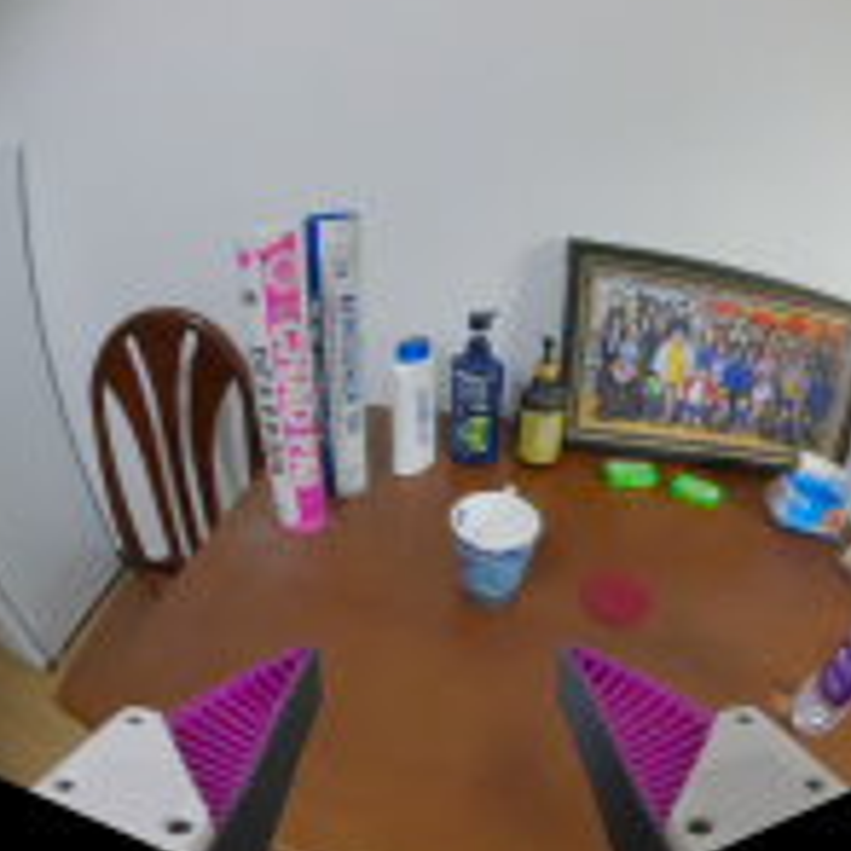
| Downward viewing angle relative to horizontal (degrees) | 29 |
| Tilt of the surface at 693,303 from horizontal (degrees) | 77 |
